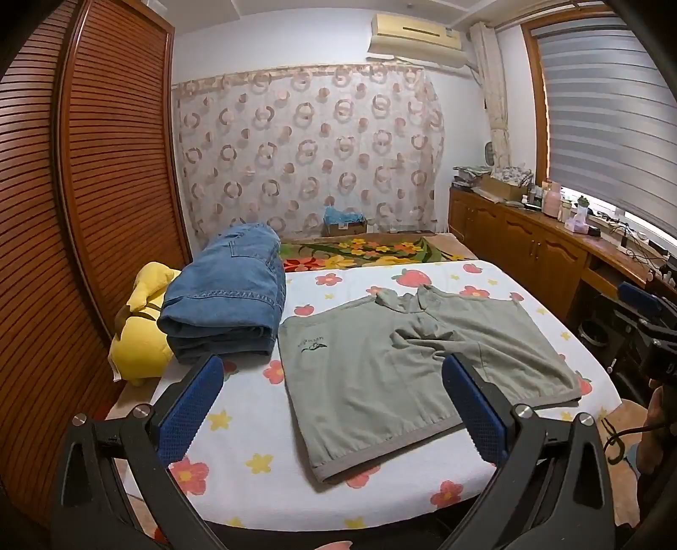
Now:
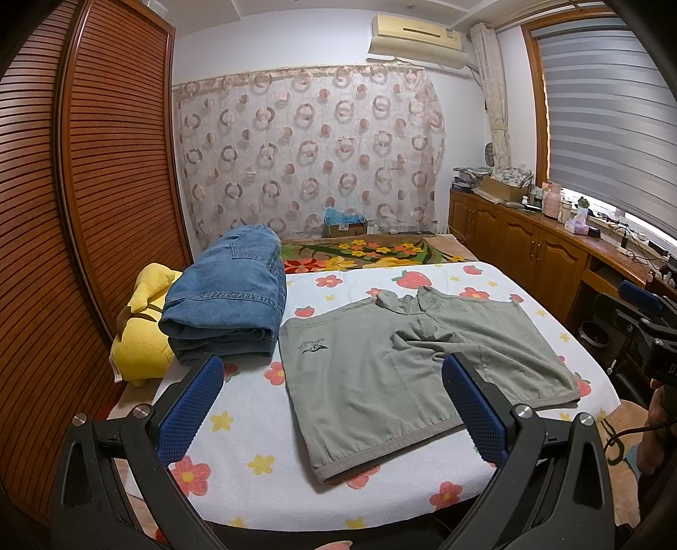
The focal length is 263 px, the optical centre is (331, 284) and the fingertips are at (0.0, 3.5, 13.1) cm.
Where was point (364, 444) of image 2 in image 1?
[363, 443]
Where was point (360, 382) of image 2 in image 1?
[359, 380]
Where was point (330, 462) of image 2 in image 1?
[329, 461]
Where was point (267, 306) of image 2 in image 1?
[265, 304]
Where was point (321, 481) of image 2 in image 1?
[321, 480]
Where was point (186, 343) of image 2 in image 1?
[185, 341]
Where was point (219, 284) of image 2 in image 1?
[218, 282]
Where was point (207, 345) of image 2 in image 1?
[206, 344]
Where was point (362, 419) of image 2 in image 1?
[361, 418]
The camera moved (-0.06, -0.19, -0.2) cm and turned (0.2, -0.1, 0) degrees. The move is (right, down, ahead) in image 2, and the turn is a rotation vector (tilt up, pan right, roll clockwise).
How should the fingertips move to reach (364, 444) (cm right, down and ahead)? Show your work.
Match in image 1: (363, 443)
Lens distortion: too large to triangulate
Estimated depth ≈ 21.2 cm
Right of the camera ≈ 3.0 cm
Down from the camera ≈ 14.9 cm
From the fingertips = (right, down, depth) - fingertips = (3.0, 14.9, 21.2) - (0.0, 3.5, 13.1) = (3.0, 11.4, 8.1) cm
Would closing now pinch that exact spot? no
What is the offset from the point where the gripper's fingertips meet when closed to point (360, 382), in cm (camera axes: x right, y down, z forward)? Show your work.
Match in image 1: (359, 380)
Lens distortion: small
Without the rotation = (359, 380) rotated by (-0.2, 0.1, 0) degrees = (360, 381)
Shift in y = 381 - 382 = -1 px, too small to triangulate
Estimated depth ≈ 28.8 cm
Right of the camera ≈ 3.3 cm
Down from the camera ≈ 11.3 cm
From the fingertips = (right, down, depth) - fingertips = (3.3, 11.3, 28.8) - (0.0, 3.5, 13.1) = (3.3, 7.8, 15.7) cm
Would closing now pinch that exact spot? no
